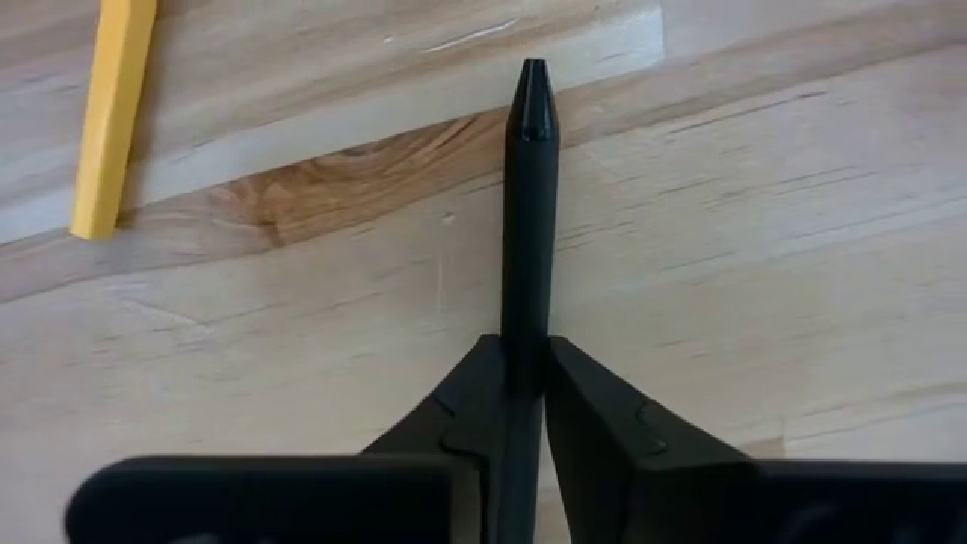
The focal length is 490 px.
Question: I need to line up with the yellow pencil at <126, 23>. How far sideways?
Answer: Left by 70 mm

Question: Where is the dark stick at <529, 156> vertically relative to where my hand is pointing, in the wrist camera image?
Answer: Up by 46 mm

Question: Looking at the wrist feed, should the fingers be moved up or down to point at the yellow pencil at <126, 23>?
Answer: Up

